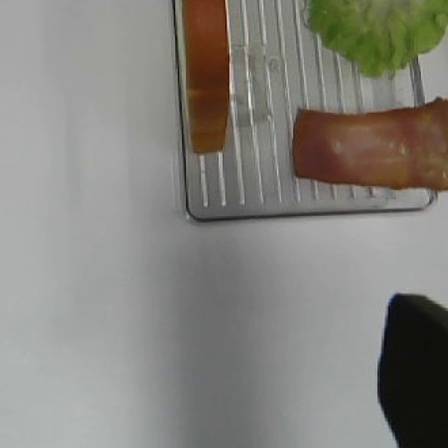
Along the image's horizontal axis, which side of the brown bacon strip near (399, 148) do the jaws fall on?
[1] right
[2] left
2
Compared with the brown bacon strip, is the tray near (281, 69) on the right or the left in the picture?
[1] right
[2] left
2
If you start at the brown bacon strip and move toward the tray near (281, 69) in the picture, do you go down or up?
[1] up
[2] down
1
